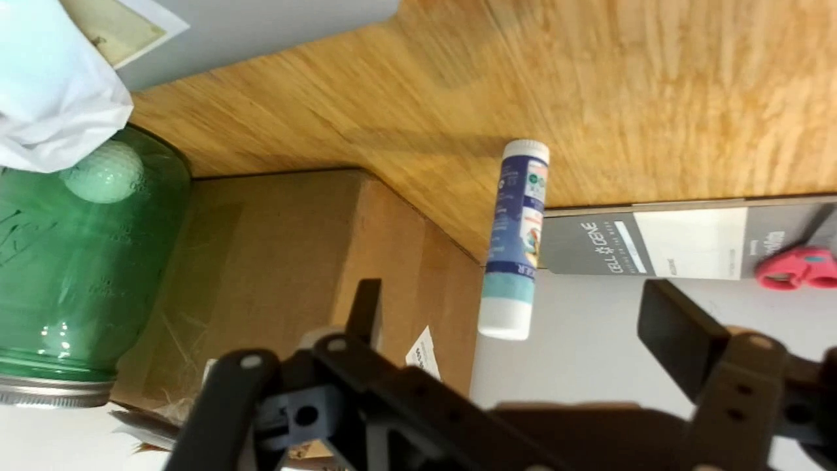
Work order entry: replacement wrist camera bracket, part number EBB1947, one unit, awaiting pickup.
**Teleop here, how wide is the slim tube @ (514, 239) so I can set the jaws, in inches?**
0.9 in

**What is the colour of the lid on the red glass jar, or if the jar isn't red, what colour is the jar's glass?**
Green

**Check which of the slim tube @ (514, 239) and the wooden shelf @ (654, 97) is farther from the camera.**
The slim tube

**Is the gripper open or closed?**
It is open

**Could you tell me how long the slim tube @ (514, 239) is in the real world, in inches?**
3.6 in

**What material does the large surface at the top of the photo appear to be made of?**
Light-coloured wood

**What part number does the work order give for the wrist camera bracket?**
EBB1947

